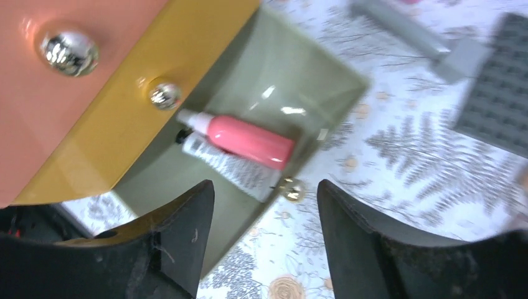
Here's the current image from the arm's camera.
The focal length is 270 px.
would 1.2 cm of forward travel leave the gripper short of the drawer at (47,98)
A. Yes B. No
A
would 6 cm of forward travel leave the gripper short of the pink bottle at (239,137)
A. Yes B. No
A
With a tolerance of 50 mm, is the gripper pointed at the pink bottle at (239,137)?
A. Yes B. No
B
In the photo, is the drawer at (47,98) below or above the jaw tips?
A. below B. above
B
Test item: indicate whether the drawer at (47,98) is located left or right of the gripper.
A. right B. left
B
